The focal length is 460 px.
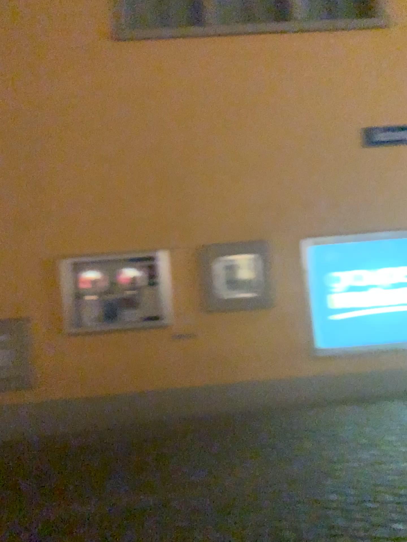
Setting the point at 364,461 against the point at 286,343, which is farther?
the point at 286,343

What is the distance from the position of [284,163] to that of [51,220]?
2529mm

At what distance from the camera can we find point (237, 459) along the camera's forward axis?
3.67 m

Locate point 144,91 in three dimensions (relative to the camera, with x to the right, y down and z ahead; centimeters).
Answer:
(-62, -184, 485)

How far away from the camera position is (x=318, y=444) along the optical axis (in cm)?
378

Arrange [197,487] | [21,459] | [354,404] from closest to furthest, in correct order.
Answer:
[197,487] < [21,459] < [354,404]

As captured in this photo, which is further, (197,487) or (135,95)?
(135,95)

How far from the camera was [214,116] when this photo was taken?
16.1 ft

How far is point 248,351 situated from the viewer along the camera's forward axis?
16.0 ft

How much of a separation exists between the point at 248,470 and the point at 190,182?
2.83 m

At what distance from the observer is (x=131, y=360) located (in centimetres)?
478

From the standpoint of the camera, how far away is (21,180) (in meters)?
4.72

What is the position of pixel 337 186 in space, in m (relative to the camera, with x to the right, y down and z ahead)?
(1.45, -0.85, 4.94)

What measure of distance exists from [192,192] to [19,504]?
3170mm

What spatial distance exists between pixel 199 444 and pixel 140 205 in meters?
2.42

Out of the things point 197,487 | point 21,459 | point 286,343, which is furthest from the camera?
point 286,343

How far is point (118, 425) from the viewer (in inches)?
181

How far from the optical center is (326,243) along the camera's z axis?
16.1 feet

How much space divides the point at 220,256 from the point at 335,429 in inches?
78.5

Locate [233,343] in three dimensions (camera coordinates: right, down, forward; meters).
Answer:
(0.32, 0.83, 4.86)

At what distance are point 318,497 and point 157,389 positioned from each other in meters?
2.21

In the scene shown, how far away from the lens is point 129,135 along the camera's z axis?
4.80 m

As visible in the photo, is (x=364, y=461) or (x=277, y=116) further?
(x=277, y=116)
